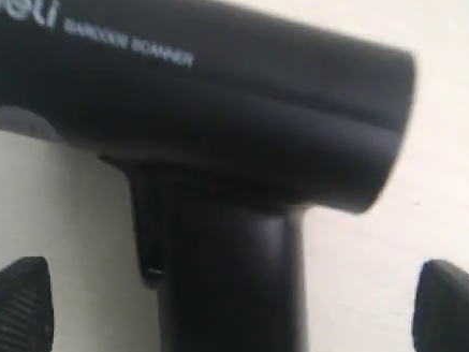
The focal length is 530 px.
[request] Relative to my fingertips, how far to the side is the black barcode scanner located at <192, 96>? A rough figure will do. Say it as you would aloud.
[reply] ten millimetres to the left
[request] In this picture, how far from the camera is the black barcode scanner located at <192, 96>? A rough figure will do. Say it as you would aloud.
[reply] one hundred six millimetres
